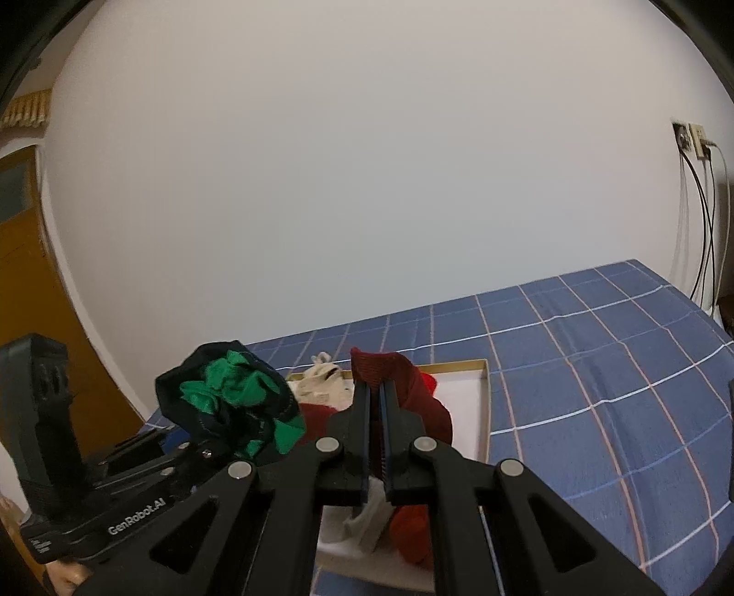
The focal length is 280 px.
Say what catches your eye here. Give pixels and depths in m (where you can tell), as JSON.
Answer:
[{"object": "blue checked cloth", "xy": [597, 367], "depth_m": 0.274}, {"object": "drawer", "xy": [484, 404], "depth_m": 0.313}, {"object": "dark red garment", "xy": [404, 385]}]

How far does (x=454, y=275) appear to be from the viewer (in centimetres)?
55.7

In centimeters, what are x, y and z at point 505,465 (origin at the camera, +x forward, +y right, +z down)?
(6.5, 3.8, 4.3)

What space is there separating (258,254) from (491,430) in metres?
0.580

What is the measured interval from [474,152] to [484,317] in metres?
0.300

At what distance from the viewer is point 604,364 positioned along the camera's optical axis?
10.69 inches

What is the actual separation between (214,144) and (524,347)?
2.392 feet

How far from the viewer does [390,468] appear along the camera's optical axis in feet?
0.238

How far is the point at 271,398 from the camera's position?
16.5cm

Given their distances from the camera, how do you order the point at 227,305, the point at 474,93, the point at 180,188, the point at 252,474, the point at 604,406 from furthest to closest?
the point at 227,305, the point at 180,188, the point at 474,93, the point at 604,406, the point at 252,474

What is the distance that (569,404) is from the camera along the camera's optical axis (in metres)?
0.255

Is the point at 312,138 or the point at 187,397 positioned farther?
the point at 312,138

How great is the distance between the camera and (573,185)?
406mm

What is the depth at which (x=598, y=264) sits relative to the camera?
46.5 centimetres

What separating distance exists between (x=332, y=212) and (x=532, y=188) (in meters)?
0.393

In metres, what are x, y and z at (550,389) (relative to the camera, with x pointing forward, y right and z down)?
(0.288, 0.219, 0.095)

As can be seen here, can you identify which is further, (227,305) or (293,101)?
(227,305)

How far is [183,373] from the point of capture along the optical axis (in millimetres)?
148
